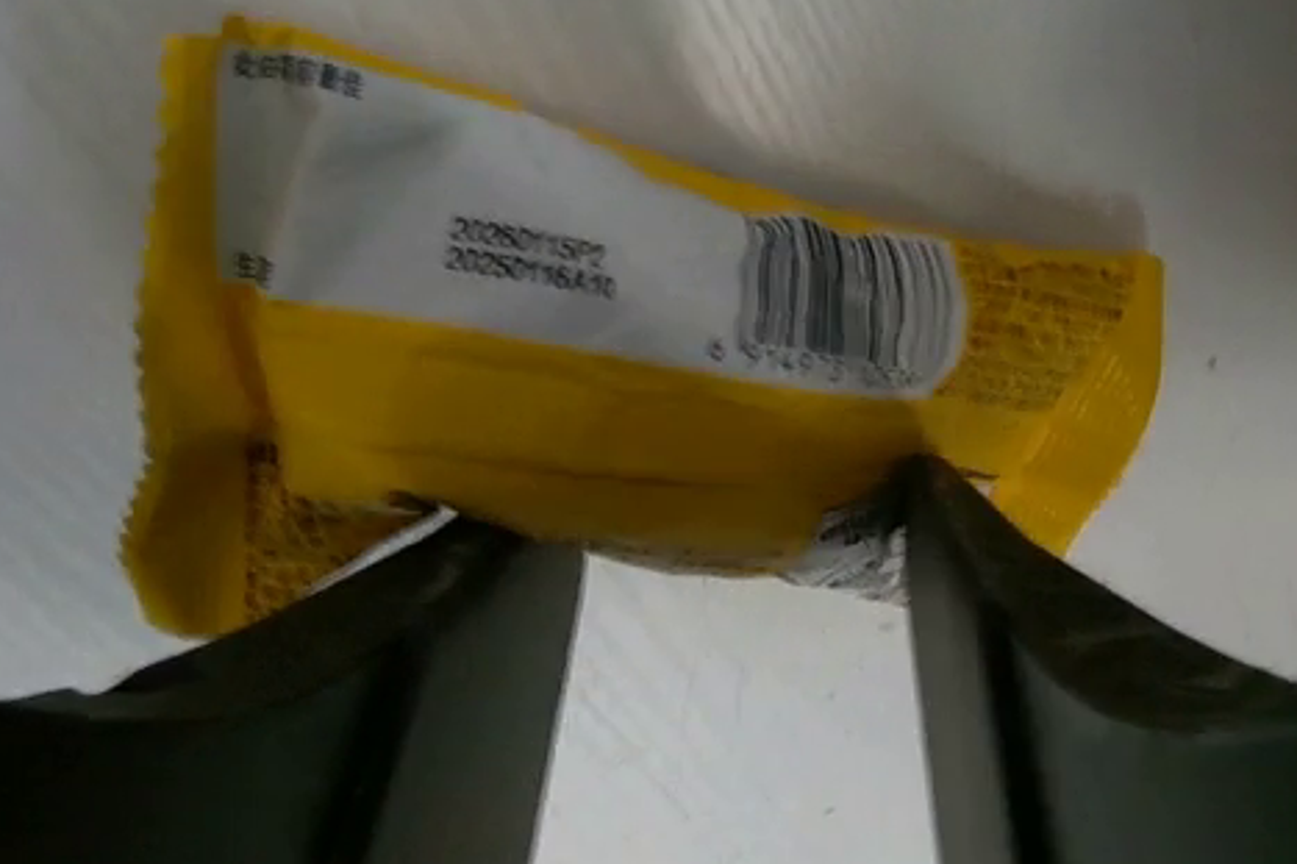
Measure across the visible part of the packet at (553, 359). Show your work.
True size ≈ 12.7 cm
Opposite edges: (142, 319), (1146, 417)
Size in the image = √((1146 − 142)² + (417 − 319)²) = 1009 px
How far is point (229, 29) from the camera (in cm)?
10.9
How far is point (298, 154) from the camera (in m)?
0.103
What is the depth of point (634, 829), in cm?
19.5
